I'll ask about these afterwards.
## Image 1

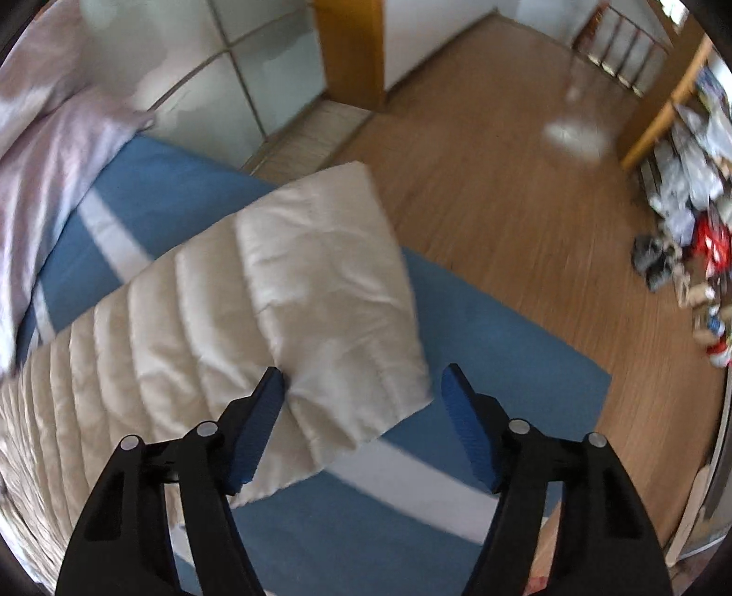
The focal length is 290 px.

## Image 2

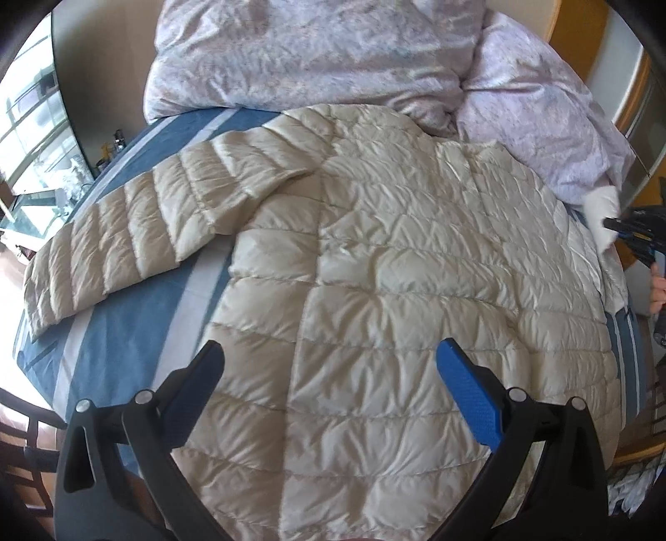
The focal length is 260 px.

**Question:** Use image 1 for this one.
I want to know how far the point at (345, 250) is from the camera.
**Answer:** 12.9 cm

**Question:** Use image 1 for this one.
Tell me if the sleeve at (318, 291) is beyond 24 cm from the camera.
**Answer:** no

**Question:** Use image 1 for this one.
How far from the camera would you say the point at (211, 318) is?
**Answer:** 12.1 cm

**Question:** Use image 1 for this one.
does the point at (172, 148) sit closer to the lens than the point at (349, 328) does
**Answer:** no

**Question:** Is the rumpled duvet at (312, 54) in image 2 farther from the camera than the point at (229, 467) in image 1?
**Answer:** yes

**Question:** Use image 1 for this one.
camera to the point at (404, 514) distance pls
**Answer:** 11.0 cm

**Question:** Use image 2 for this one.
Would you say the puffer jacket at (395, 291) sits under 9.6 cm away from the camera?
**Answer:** no

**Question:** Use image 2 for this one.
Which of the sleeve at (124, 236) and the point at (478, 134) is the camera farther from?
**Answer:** the point at (478, 134)

